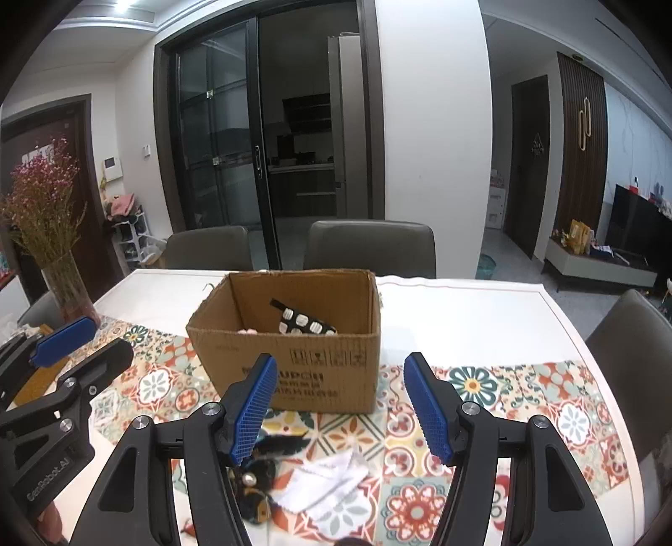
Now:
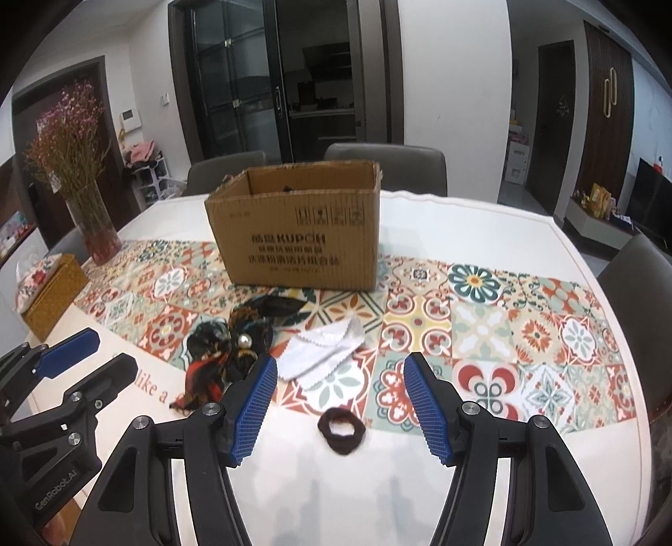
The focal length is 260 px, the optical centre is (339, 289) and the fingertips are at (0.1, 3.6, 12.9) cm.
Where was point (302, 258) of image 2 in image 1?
[298, 390]
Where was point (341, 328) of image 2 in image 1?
[344, 460]
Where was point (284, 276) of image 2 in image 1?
[279, 402]
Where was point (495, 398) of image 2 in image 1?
[495, 504]
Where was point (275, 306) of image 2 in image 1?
[275, 444]
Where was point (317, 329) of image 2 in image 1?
[320, 460]
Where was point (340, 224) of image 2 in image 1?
[340, 365]
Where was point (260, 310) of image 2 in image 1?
[260, 448]
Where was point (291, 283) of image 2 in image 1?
[286, 407]
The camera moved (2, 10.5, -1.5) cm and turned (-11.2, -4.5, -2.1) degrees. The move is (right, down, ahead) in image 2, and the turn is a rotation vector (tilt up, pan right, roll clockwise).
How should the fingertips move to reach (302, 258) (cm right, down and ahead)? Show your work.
Match in image 1: (298, 390)
Lens distortion: too large to triangulate
Depth by eye ≈ 34.3 cm
Right of the camera ≈ -5.1 cm
Down from the camera ≈ -4.1 cm
Offset = (right, down, depth) - fingertips = (-5.1, -4.1, 34.3) - (0.1, 3.6, 12.9) = (-5.2, -7.7, 21.4) cm
Between the fingers? no
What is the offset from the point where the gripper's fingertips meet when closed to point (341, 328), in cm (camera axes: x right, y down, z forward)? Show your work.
Match in image 1: (344, 460)
Lens distortion: too large to triangulate
Depth by eye ≈ 31.5 cm
Right of the camera = (x - centre x) * depth / focal length = (341 - 339) * 31.5 / 260 = 0.2 cm
Down from the camera = (y - centre y) * depth / focal length = (328 - 289) * 31.5 / 260 = 4.7 cm
Offset = (right, down, depth) - fingertips = (0.2, 4.7, 31.5) - (0.1, 3.6, 12.9) = (0.1, 1.1, 18.6) cm
Between the fingers? no
